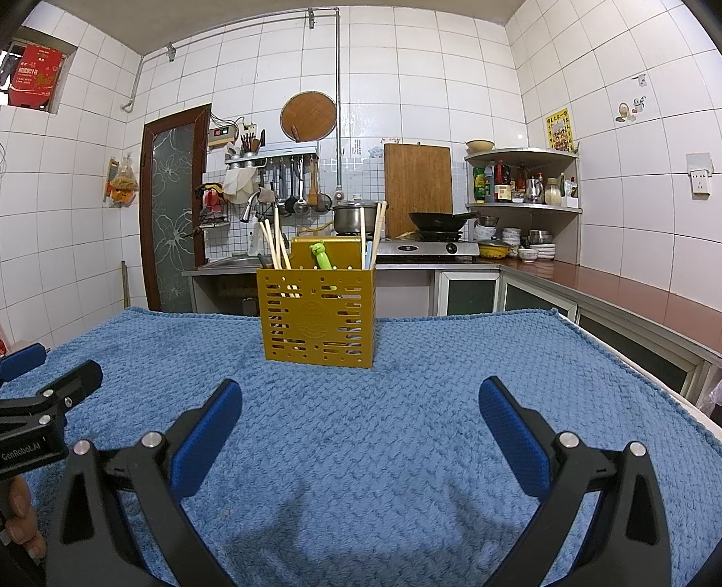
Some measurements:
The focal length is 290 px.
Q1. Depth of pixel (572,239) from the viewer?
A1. 133 centimeters or so.

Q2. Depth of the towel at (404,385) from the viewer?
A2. 33 centimeters or so.

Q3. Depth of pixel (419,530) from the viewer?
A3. 14 centimeters or so.

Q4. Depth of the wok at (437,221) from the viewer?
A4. 139 centimeters or so.

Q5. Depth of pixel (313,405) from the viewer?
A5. 29 centimeters or so.

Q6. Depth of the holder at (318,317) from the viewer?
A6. 37 centimeters or so.

